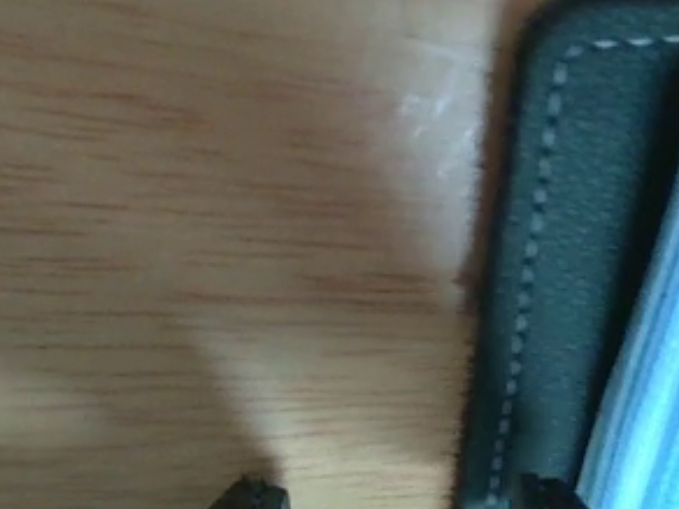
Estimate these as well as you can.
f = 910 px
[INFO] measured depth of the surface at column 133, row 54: 6.4 centimeters
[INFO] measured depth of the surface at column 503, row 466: 10.1 centimeters
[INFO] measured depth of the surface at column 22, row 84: 6.3 centimeters
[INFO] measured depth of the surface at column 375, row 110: 7.1 centimeters
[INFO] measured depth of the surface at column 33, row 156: 6.7 centimeters
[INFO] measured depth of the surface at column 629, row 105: 7.4 centimeters
